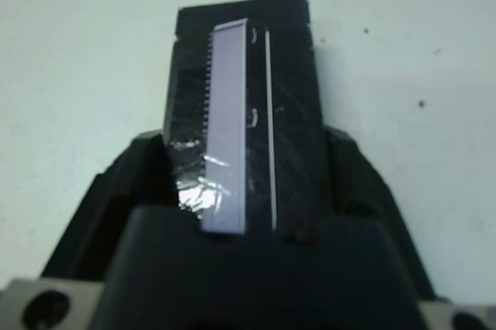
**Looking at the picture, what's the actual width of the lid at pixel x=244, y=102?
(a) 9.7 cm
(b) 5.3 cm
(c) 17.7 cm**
b

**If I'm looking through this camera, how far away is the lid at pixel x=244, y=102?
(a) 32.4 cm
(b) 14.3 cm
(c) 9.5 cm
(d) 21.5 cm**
c

